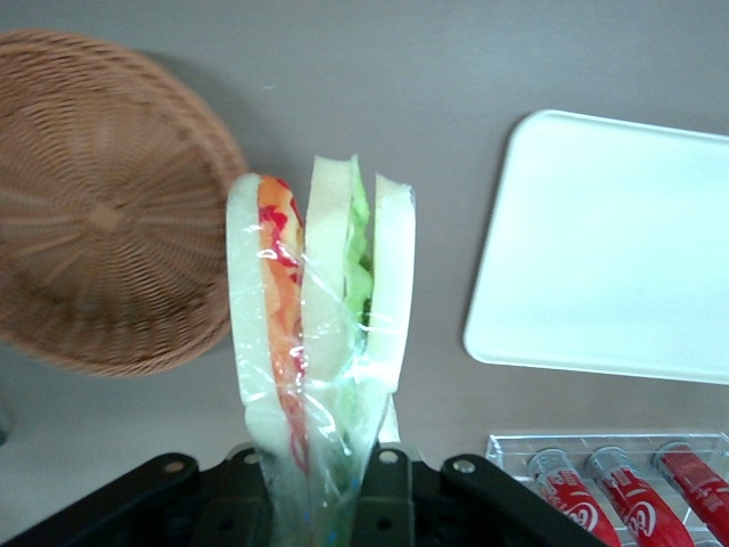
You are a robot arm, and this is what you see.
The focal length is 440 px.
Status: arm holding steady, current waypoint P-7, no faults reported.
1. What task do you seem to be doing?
Moving a wrapped sandwich
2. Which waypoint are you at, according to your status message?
I am at waypoint P-7.
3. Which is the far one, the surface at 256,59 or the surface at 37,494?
The surface at 37,494.
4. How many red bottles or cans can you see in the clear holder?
Three
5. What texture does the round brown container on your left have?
Woven
